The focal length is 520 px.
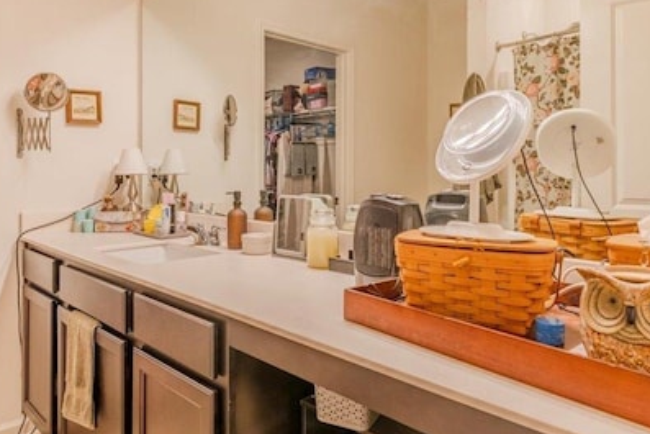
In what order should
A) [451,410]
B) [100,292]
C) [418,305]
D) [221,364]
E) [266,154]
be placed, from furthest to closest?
[266,154] → [100,292] → [221,364] → [418,305] → [451,410]

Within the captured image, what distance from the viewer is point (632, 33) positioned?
1.19m

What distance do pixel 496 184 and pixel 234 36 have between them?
1392 millimetres

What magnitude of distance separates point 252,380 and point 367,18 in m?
1.21

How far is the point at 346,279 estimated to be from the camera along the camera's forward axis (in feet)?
5.01

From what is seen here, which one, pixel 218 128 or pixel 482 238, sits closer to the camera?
pixel 482 238

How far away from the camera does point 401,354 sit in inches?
35.8

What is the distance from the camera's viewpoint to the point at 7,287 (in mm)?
2298

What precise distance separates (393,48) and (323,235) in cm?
64

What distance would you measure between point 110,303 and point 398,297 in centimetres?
95

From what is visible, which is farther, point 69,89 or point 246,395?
point 69,89

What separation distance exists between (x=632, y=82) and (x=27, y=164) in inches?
92.7

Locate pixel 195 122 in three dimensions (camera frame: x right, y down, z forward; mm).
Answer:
(-635, -465, 2460)

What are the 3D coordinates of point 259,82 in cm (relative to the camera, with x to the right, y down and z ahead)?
(-28, -57, 214)

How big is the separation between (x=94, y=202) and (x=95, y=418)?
46.4 inches

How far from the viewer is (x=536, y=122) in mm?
1318

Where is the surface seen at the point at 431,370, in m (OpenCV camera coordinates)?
(0.17, 0.24, 0.85)

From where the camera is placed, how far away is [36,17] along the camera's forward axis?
228 cm

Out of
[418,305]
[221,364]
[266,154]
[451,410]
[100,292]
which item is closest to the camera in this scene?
[451,410]

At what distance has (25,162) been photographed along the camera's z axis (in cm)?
230

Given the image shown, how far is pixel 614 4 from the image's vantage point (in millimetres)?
1203

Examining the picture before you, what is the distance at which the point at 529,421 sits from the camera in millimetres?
709

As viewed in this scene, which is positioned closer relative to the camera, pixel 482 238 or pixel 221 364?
pixel 482 238
